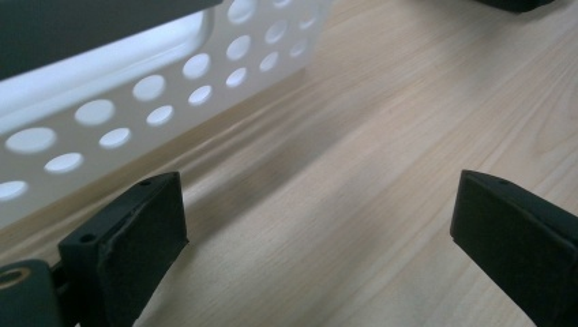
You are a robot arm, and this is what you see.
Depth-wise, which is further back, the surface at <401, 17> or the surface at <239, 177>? It would be the surface at <401, 17>.
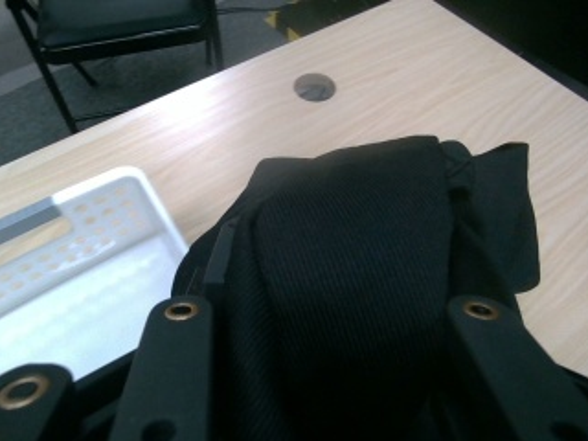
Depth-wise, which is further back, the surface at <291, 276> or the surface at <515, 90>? It would be the surface at <515, 90>.
